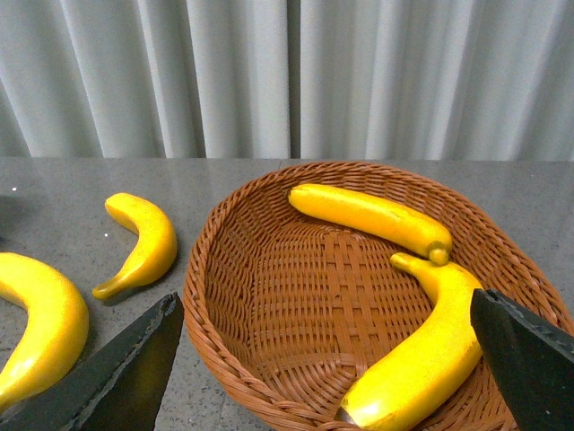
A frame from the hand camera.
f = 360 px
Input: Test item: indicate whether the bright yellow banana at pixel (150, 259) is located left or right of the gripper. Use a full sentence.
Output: The bright yellow banana at pixel (150, 259) lies to the gripper's left.
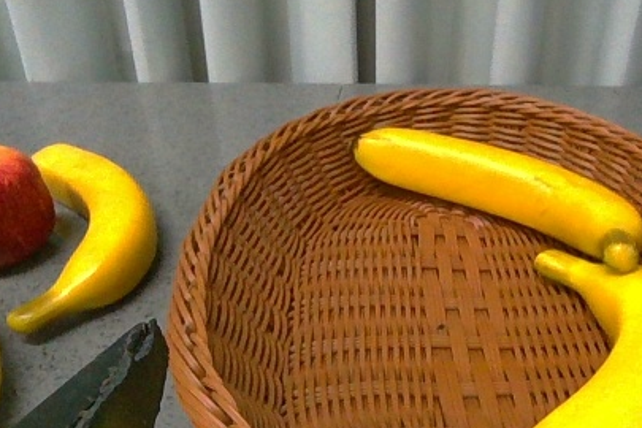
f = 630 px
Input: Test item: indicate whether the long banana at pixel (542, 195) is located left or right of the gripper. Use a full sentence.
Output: The long banana at pixel (542, 195) lies to the gripper's right.
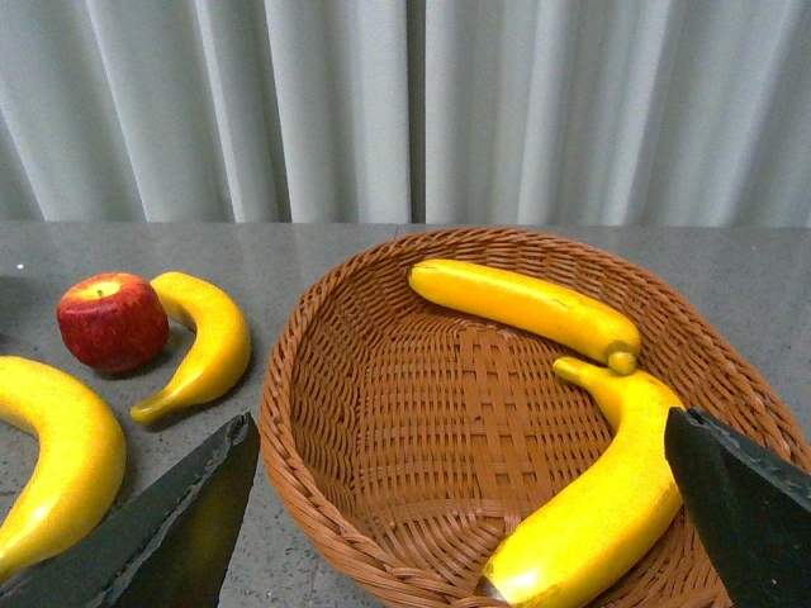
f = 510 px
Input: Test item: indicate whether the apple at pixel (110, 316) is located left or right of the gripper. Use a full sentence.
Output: The apple at pixel (110, 316) lies to the gripper's left.
